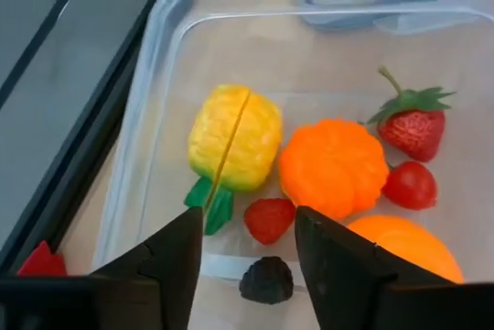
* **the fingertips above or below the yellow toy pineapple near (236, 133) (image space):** below
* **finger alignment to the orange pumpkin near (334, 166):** 1.6 inches right, 0.4 inches up
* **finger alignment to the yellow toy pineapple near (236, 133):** 0.2 inches left, 0.9 inches up
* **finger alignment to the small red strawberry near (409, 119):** 3.2 inches right, 1.1 inches up
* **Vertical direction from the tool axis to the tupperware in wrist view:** up
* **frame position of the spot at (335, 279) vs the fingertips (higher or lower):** lower
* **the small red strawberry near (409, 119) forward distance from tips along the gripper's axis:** 1.9 inches
